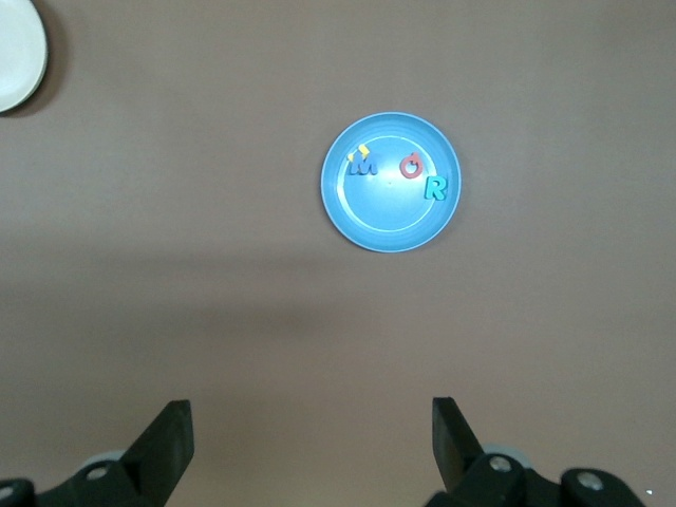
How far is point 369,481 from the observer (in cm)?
66.4

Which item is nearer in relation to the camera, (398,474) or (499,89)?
(499,89)

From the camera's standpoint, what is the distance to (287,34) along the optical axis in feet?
1.916

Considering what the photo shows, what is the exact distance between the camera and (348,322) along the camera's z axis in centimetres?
63.3

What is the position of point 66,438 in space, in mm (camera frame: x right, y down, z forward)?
(-467, 313, 688)

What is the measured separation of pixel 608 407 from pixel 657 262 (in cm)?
23.2

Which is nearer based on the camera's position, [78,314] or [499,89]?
[499,89]

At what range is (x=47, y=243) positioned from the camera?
0.645 m

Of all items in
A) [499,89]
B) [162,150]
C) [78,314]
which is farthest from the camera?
[78,314]

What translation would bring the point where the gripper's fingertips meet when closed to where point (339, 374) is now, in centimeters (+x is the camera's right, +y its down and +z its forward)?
(0.9, 12.8, 48.0)

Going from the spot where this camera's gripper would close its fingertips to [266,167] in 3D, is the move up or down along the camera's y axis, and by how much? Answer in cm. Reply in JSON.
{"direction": "up", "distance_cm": 19.1}

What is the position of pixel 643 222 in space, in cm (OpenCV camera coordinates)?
(43.9, -4.8, 58.7)

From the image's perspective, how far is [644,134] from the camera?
571mm

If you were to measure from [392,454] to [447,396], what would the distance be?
132 mm

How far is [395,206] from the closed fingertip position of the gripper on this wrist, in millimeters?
465

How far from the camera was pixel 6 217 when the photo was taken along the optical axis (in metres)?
0.643

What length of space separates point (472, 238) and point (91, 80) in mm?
617

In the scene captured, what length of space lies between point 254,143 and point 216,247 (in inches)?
6.66

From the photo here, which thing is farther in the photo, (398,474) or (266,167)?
(398,474)

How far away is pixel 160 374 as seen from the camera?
0.662 m

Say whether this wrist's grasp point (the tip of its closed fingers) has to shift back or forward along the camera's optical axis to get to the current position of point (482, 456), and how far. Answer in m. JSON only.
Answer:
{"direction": "back", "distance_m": 0.053}

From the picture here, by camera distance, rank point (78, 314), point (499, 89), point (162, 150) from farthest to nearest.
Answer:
point (78, 314) → point (162, 150) → point (499, 89)

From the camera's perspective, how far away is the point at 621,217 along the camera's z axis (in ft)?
1.927

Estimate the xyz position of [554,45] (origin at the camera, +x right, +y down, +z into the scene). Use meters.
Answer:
(0.298, -0.292, 0.565)

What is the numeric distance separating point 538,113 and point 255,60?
16.29 inches

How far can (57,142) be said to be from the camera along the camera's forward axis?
623 millimetres

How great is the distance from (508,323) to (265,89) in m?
0.503
